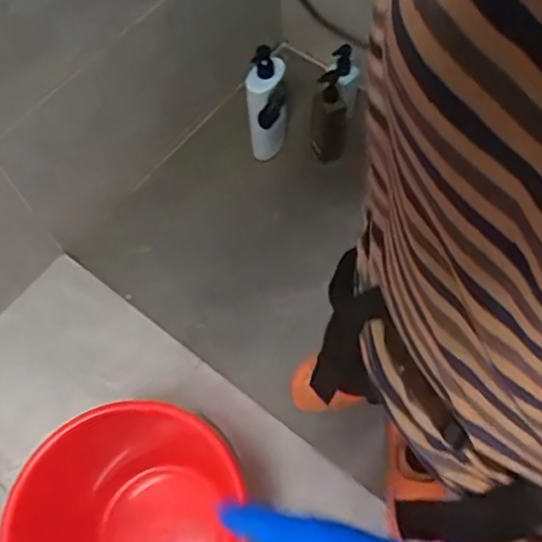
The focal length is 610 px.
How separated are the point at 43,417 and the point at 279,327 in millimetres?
492

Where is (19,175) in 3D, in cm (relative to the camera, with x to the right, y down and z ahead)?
(-47.2, -17.8, 113.4)

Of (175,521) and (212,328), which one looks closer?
(175,521)

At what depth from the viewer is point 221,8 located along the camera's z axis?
1280 millimetres

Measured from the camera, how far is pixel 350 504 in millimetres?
1113

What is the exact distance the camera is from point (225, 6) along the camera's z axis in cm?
128.5

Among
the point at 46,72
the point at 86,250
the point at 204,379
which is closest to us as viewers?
the point at 46,72

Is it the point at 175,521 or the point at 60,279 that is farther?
the point at 60,279

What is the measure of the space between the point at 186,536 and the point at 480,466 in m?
0.87

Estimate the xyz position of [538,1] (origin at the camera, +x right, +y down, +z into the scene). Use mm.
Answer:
(80, -81, 176)

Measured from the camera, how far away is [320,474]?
3.733 ft

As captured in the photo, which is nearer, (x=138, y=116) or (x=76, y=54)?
(x=76, y=54)

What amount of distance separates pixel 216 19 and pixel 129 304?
25.45 inches

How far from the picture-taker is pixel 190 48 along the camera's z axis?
130.7 cm

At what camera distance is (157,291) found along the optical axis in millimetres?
1316

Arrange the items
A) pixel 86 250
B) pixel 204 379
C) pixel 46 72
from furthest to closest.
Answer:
pixel 86 250
pixel 204 379
pixel 46 72

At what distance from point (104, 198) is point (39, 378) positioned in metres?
0.41

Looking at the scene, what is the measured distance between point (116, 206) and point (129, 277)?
0.566 feet

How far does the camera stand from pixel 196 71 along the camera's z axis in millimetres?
1383

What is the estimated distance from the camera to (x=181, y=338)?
1256 millimetres

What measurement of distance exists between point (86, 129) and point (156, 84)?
199 mm

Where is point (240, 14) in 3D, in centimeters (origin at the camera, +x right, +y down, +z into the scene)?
(-6.9, -58.3, 135.0)

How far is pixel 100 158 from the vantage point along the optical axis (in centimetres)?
128.4
